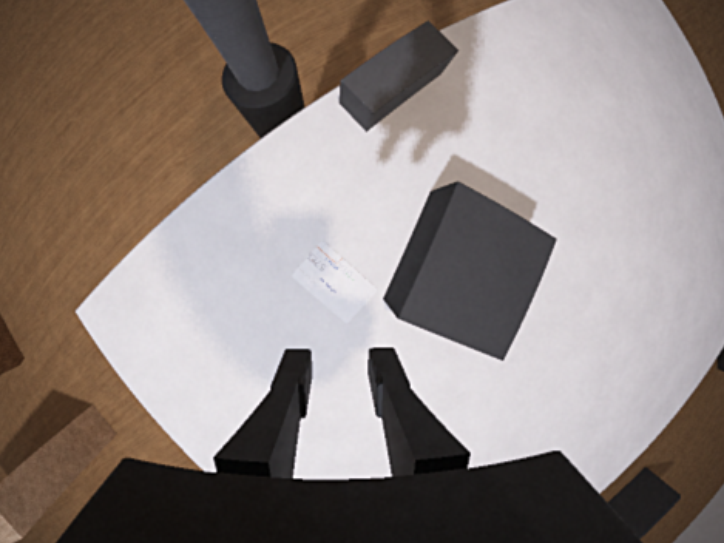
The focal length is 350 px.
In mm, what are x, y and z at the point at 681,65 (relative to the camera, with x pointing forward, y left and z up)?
(406, -669, 424)

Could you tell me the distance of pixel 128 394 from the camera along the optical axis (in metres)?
1.09

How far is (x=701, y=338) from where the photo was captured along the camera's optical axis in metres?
0.48

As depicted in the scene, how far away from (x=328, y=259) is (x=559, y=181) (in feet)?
1.07

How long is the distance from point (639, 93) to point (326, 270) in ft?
1.97

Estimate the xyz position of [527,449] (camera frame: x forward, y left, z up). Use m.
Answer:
(0.456, -0.263, -0.281)

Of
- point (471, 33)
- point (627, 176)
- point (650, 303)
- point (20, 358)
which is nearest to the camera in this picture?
point (471, 33)

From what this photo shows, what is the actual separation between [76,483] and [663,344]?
7.743 ft

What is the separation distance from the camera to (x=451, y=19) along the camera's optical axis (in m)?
1.03

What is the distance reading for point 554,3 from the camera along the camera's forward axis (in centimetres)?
37.3

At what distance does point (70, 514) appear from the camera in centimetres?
114.1

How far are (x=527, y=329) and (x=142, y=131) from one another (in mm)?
1280

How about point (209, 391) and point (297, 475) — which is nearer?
point (209, 391)

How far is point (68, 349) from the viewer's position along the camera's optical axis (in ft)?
3.44

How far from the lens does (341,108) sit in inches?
14.65

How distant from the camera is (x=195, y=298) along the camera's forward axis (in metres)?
0.38
